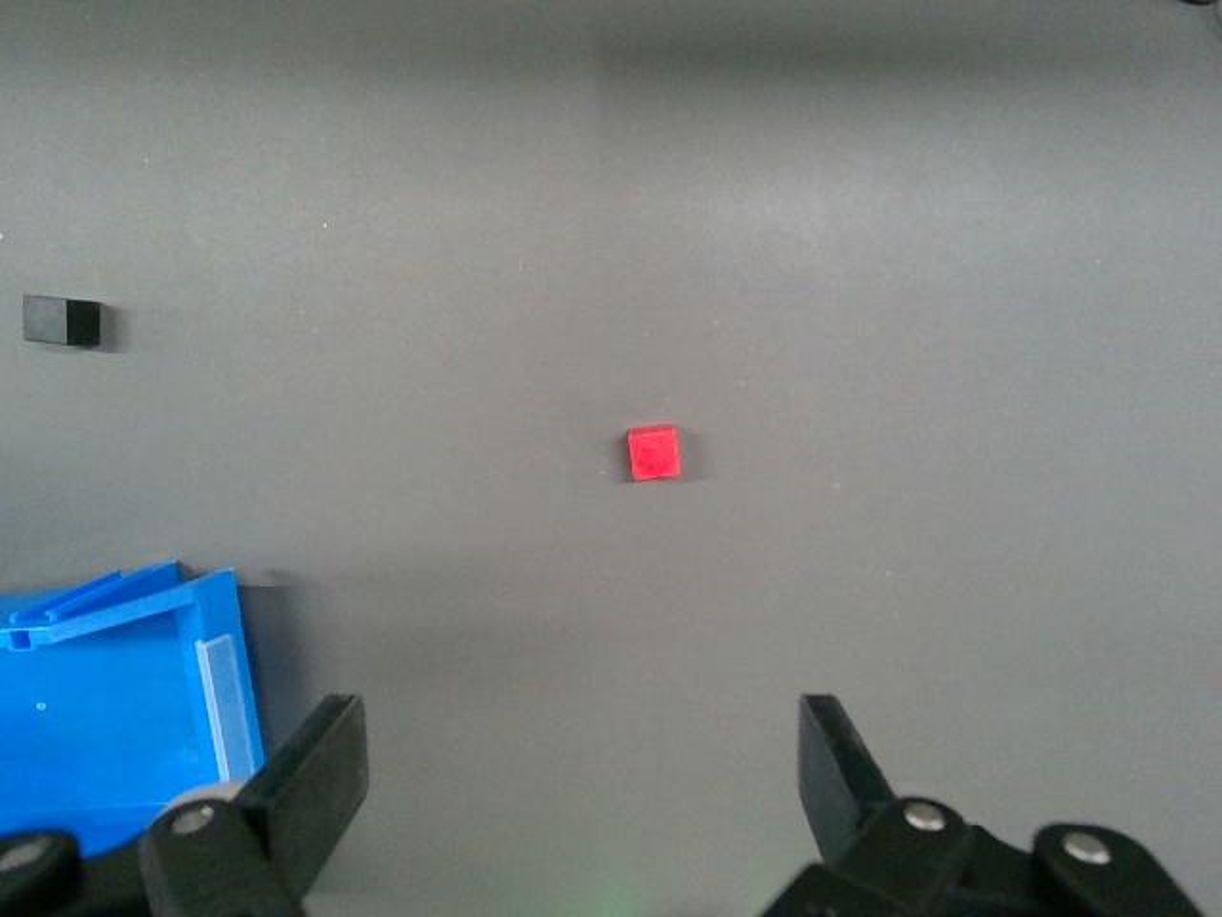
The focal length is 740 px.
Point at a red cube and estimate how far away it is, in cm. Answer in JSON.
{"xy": [652, 444], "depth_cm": 56.9}
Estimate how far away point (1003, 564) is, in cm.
60.2
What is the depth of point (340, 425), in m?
0.60
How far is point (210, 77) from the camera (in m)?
0.56
